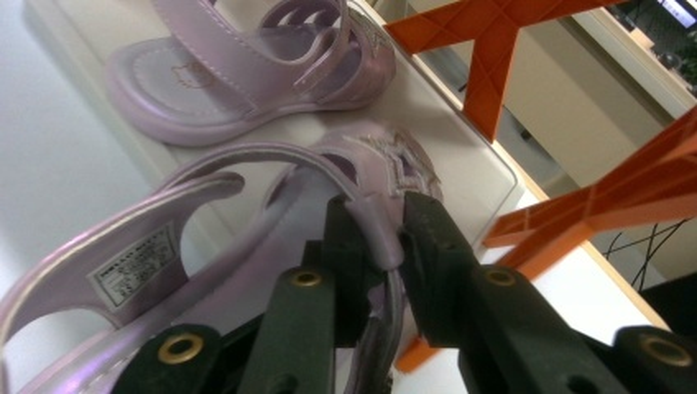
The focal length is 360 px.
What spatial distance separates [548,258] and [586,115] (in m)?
1.50

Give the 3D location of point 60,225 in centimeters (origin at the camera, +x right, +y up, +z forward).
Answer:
(-9.9, -0.9, 12.2)

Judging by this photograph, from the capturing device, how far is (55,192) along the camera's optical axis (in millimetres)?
126

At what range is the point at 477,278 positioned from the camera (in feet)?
0.23

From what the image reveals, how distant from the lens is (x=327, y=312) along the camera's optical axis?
6.2 centimetres

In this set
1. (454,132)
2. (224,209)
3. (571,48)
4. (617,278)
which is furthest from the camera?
(571,48)

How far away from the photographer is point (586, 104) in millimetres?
1320

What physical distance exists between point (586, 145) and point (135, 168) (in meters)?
1.61

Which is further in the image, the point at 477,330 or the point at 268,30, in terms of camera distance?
the point at 268,30

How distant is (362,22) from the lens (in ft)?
0.68

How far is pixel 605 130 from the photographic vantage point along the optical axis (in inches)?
51.65

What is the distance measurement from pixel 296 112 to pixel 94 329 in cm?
14.0

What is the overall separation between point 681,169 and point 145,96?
18.6cm

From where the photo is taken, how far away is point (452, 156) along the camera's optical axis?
10.67 inches

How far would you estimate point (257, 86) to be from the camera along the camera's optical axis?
13.1 cm

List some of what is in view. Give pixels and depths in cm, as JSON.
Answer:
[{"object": "shelf", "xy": [461, 176], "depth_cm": 26.1}]

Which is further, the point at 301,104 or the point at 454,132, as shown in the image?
the point at 454,132

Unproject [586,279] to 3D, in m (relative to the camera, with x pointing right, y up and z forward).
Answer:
(0.194, -0.066, 0.287)
